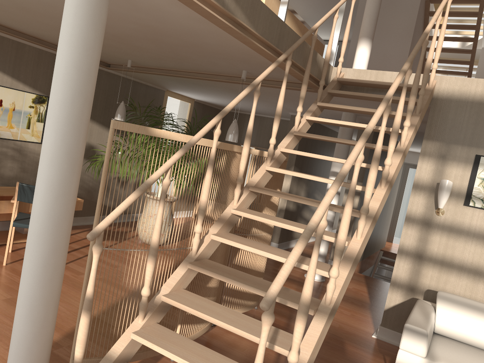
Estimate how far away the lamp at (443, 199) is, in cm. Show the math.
Edge pixels: (447, 180), (438, 215)
Actual span ≈ 35.3 cm
Span in the image = √((447 - 438)² + (215 - 180)²) = 36 px
Focal length ≈ 420 px
Distance from the camera = focal length × actual span / span in the image = 420 × 35.3 / 36 = 411.8 cm
